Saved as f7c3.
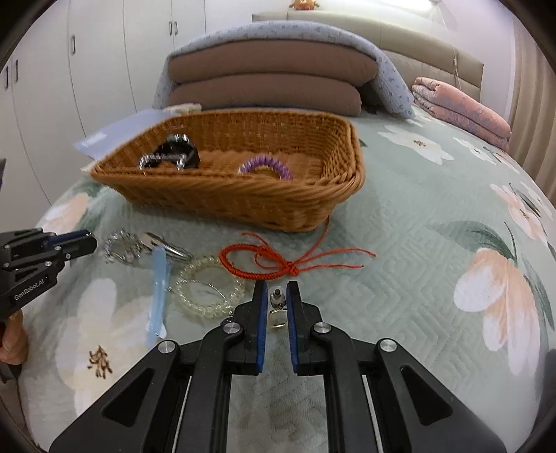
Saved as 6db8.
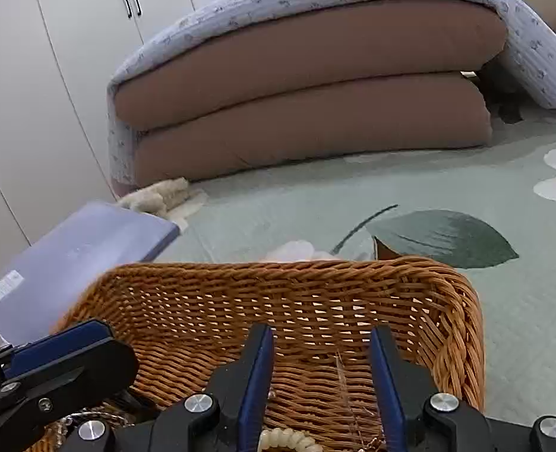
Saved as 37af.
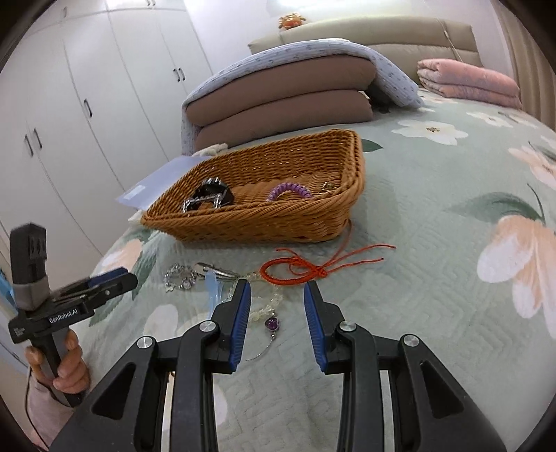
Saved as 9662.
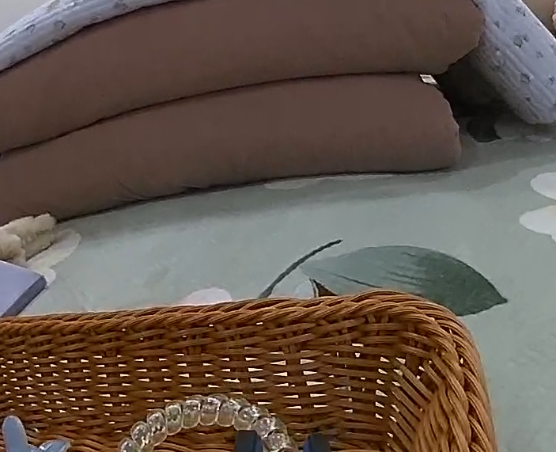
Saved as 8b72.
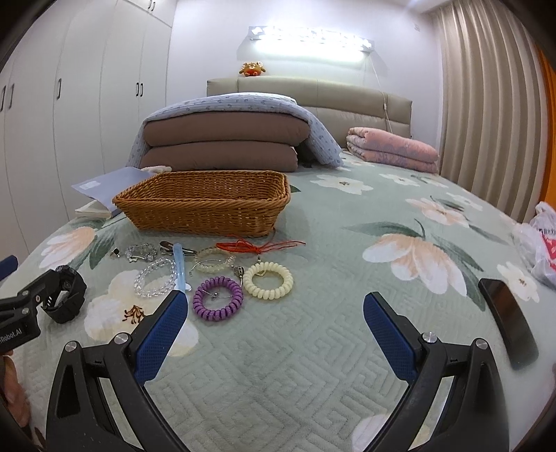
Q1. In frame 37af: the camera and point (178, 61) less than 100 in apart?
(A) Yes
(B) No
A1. A

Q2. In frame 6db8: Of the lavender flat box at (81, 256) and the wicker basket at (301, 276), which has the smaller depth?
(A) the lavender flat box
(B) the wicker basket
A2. B

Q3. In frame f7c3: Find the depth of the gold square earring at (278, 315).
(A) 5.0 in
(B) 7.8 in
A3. A

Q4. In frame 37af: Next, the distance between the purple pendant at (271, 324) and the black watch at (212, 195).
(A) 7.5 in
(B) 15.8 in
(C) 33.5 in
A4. A

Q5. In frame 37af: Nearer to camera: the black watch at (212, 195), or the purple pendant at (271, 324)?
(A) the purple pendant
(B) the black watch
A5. A

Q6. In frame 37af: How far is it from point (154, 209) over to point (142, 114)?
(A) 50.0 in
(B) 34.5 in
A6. A

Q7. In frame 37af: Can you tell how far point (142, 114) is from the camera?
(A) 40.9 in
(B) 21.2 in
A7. A

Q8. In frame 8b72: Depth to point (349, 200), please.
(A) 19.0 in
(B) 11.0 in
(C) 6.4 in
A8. A

